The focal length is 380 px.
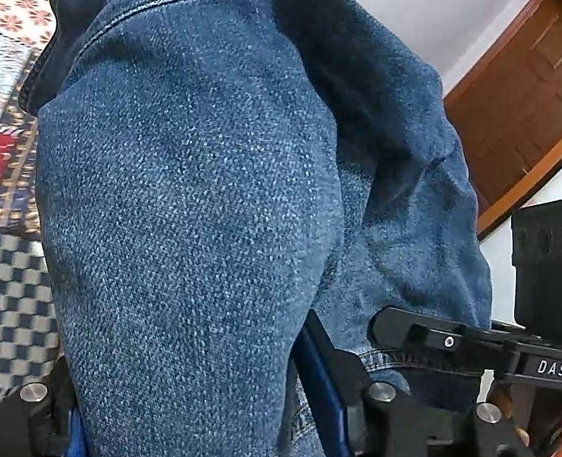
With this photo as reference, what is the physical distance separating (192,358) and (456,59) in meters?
2.541

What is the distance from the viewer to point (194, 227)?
0.245 feet

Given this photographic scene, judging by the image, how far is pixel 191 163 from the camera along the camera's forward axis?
0.078 metres

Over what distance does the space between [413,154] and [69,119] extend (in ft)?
0.351

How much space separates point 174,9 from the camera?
8.4 centimetres

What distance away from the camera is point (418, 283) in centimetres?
16.8

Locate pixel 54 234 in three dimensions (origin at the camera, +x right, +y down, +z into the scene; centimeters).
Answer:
(-5.1, 0.2, 7.5)

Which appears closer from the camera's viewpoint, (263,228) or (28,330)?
(263,228)

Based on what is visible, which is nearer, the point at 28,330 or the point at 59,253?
the point at 59,253

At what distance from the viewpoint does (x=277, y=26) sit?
0.101 meters

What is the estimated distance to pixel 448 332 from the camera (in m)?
0.164

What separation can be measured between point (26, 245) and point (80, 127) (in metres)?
0.299

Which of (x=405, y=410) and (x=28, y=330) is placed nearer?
(x=405, y=410)

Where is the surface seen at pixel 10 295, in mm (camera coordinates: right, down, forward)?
(-246, 64, 278)

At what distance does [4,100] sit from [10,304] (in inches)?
11.01

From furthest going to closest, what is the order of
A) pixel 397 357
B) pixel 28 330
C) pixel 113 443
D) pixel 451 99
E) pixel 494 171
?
pixel 451 99 → pixel 494 171 → pixel 28 330 → pixel 397 357 → pixel 113 443

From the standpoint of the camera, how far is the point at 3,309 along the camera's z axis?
27.0 cm

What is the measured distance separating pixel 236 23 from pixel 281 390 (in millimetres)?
94

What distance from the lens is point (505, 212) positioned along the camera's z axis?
1247 mm

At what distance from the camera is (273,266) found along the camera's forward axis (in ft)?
0.261

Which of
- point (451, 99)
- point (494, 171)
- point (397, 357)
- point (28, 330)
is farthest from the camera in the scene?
point (451, 99)

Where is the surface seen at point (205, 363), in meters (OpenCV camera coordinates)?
(-0.014, 0.027, 0.071)
